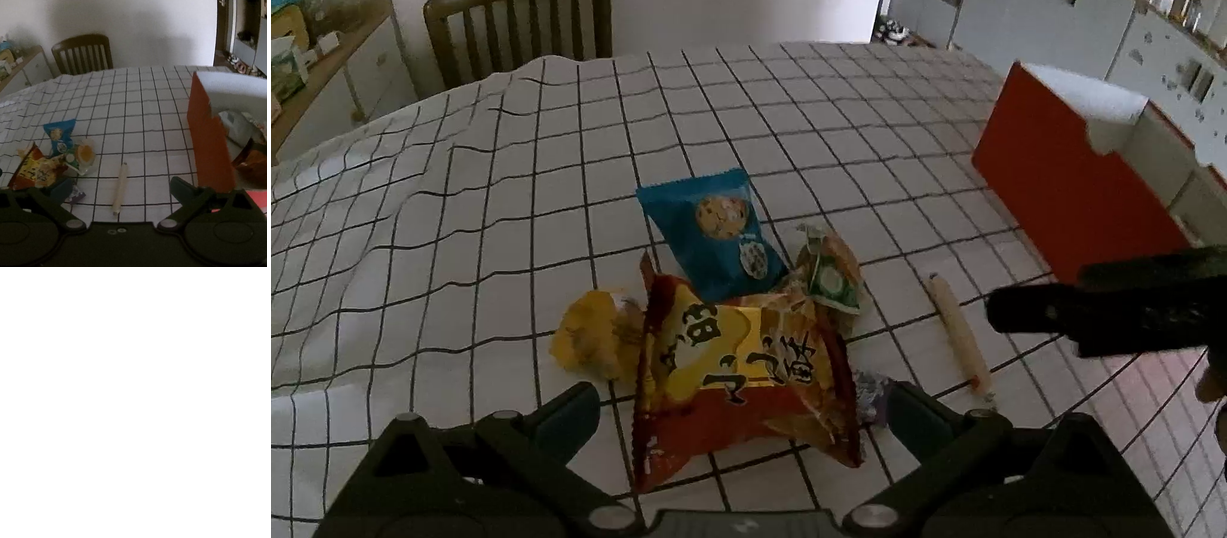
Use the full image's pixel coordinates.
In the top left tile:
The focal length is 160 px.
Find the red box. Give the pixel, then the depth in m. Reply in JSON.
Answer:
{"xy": [209, 140], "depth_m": 0.190}

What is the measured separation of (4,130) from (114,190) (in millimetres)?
393

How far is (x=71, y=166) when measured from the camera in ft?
0.766

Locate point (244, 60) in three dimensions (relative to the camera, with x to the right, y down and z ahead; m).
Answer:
(1.821, -1.196, 1.927)

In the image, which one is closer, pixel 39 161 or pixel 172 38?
pixel 39 161

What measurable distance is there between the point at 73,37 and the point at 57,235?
1.161 metres

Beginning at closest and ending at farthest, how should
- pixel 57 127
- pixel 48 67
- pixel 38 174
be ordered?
pixel 38 174 < pixel 57 127 < pixel 48 67

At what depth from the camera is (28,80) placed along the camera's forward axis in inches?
31.16

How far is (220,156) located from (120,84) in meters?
0.346

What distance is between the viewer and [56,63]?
1034mm

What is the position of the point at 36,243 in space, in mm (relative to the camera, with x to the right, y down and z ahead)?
(-32, 37, 36)

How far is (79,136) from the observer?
12.47 inches

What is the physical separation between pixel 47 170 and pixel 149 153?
0.172 metres

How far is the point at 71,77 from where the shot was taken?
0.500m

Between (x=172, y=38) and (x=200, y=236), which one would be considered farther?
(x=172, y=38)

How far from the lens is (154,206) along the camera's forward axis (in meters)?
0.213

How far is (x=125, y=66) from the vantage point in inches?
43.91

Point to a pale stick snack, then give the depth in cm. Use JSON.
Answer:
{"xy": [121, 185], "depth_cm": 23.7}

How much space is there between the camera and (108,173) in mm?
256
